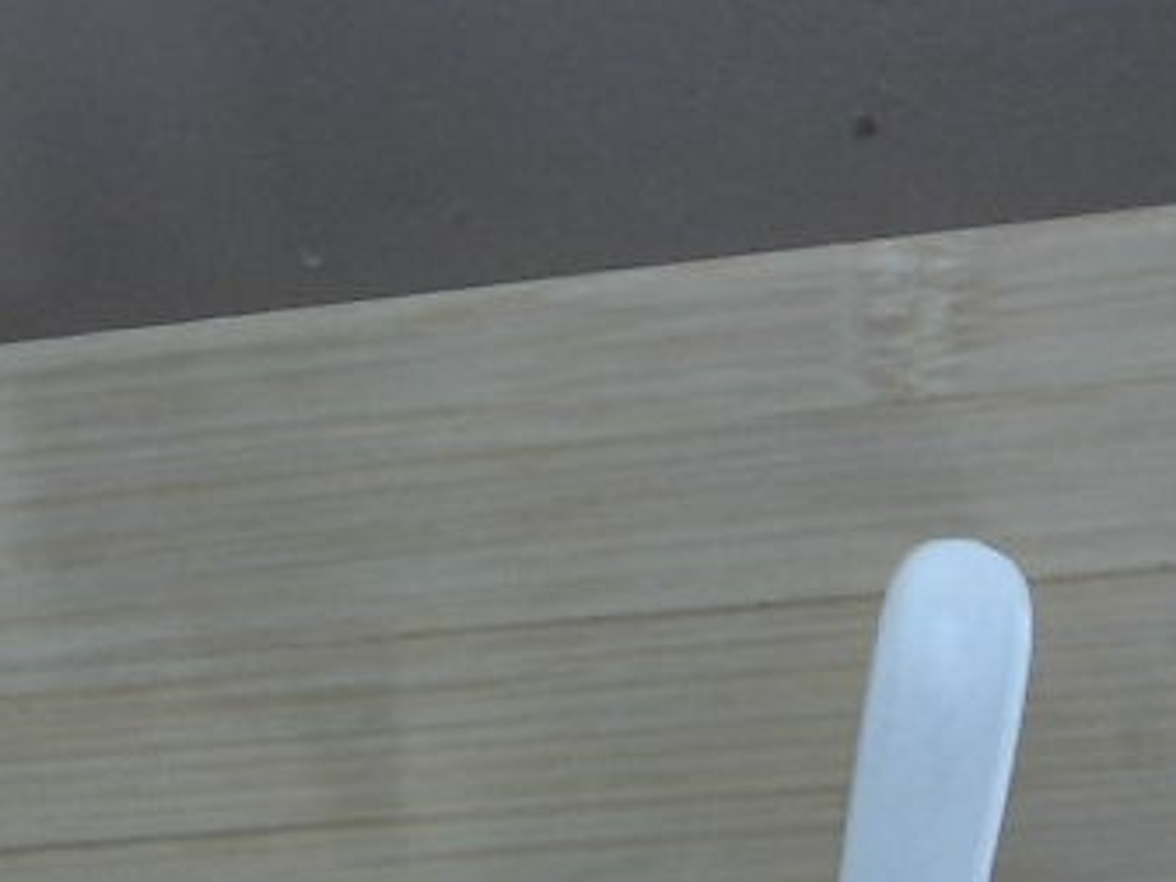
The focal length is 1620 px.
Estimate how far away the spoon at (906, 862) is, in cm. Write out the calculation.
Real size ≈ 1.7 cm
Opposite edges: (843, 851), (988, 876)
Apparent size = √((988 - 843)² + (876 - 851)²) = 147 px
Depth = focal length · real size / apparent size = 1620 · 1.7 / 147 = 18.7 cm
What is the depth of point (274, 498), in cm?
20.5
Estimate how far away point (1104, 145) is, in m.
0.205
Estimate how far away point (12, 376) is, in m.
0.210
